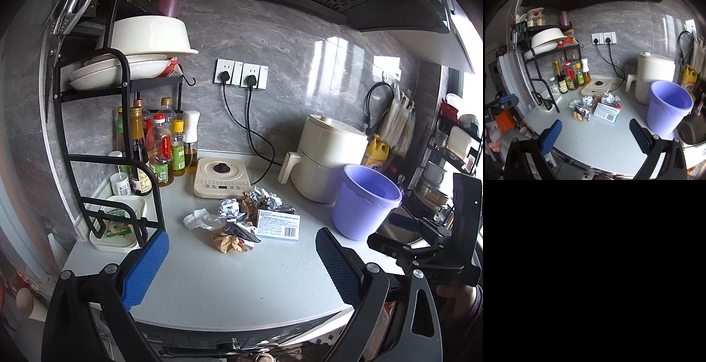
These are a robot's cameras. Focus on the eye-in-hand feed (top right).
**Question:** I want the one farther from the camera, the white barcode box at (606, 112) or the spot at pixel (623, 76).
**Answer:** the spot at pixel (623, 76)

**Question:** Estimate depth: the spot at pixel (539, 113). No need to be exact.
**Answer:** 442mm

**Question:** the spot at pixel (549, 62) vs the spot at pixel (637, 144), which is further away
**Answer:** the spot at pixel (549, 62)

**Question:** camera to the spot at pixel (608, 109) distance pls
No need to be exact.
**Answer:** 365mm

**Question:** For this image, is the spot at pixel (633, 68) less than 1000mm away from the camera? Reply YES or NO.
**Answer:** YES

**Question:** How far is the spot at pixel (656, 35) from me, looking through this camera? No need to be exact.
**Answer:** 365mm

**Question:** Q: distance between the white barcode box at (606, 112) and the spot at pixel (633, 68)? No need to be exact.
**Answer:** 392mm

